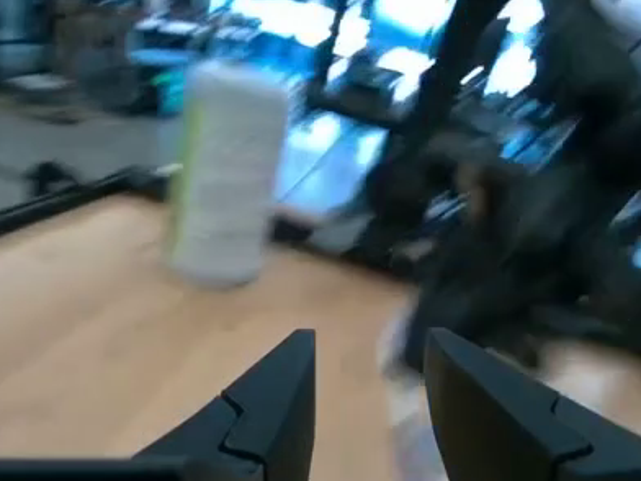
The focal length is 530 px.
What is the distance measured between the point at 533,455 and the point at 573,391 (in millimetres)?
545

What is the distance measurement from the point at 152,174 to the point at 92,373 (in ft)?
1.437

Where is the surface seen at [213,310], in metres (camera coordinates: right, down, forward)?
(-0.103, 0.067, 0.509)

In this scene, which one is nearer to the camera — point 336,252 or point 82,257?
point 82,257

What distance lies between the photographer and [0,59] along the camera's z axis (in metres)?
4.078

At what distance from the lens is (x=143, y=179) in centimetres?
74.7

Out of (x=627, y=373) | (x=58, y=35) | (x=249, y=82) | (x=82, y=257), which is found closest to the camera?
(x=249, y=82)

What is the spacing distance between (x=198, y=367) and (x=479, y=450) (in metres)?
0.375

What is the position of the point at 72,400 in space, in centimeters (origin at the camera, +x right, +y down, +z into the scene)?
(-17.0, 10.9, 35.7)

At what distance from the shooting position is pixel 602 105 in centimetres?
30.8

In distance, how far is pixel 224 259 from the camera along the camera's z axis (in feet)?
1.787

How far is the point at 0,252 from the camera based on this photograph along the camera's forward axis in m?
0.507

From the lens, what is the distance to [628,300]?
255 millimetres

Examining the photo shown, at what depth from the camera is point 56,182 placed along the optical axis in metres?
0.661

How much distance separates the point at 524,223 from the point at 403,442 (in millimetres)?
218

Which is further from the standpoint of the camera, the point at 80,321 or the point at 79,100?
the point at 79,100

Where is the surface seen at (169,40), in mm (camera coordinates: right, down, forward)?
(-1302, -1722, 4581)

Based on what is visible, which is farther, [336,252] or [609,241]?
[336,252]

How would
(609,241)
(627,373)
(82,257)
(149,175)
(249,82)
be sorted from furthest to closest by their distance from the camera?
(149,175), (627,373), (82,257), (249,82), (609,241)

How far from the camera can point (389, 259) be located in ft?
2.233

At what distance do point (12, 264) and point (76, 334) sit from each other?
128mm

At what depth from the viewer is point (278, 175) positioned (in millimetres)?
548

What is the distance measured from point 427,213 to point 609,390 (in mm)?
284
